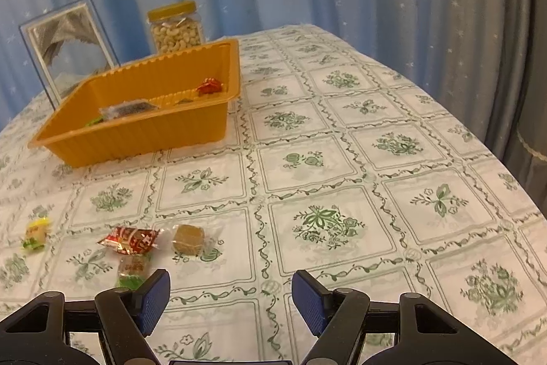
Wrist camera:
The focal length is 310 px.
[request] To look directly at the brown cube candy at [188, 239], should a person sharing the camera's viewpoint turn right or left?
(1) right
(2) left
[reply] (2) left
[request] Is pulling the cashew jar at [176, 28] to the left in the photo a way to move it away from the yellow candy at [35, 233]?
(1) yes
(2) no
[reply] (2) no
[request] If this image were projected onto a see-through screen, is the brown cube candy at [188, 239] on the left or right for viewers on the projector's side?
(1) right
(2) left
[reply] (2) left
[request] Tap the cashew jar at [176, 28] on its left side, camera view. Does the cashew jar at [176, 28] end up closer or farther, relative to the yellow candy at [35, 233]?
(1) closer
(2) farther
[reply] (2) farther
